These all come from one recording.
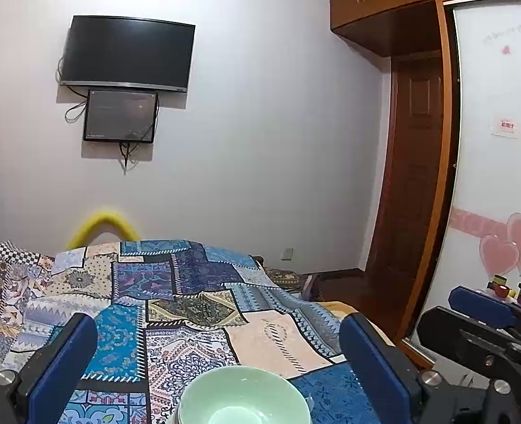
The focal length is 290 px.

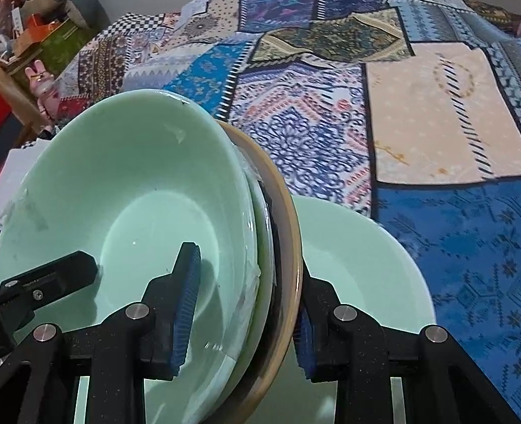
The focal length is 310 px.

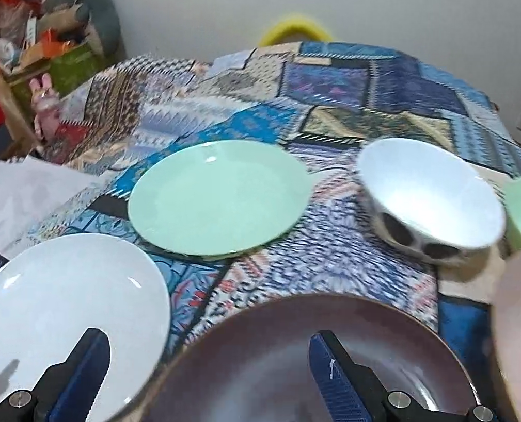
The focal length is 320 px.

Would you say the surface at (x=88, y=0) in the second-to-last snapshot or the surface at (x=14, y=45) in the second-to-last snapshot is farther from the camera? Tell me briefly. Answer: The surface at (x=88, y=0) in the second-to-last snapshot is deeper.
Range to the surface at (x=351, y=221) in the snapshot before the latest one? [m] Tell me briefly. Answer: Maybe 0.19 meters.
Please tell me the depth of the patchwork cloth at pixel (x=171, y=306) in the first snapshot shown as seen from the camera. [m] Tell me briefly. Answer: It's 0.65 meters away.
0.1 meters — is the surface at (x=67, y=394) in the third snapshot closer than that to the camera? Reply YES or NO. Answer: YES
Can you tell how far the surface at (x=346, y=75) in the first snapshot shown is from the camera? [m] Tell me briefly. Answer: Looks like 2.10 meters.
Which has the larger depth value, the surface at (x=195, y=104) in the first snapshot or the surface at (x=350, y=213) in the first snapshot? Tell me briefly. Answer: The surface at (x=350, y=213) in the first snapshot, it's more distant.
